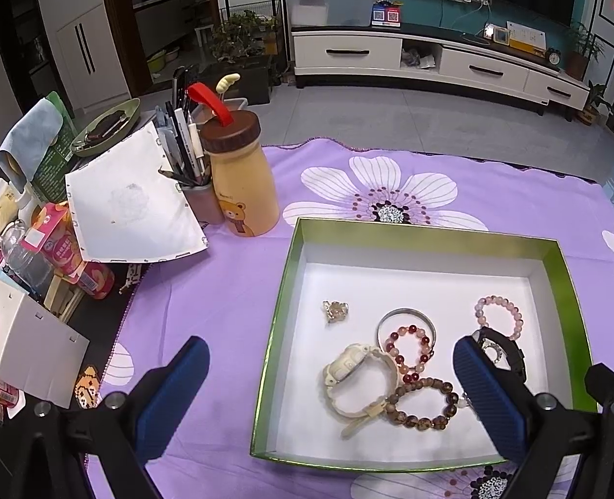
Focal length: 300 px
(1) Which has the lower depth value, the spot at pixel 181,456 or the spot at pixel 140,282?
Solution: The spot at pixel 181,456
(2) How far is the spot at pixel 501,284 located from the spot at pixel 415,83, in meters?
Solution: ~1.65 m
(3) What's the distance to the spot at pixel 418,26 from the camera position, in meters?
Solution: ~1.37 m
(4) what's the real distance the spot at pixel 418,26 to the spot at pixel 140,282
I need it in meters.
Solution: ~1.97 m
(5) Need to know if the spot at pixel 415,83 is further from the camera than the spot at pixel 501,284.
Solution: Yes
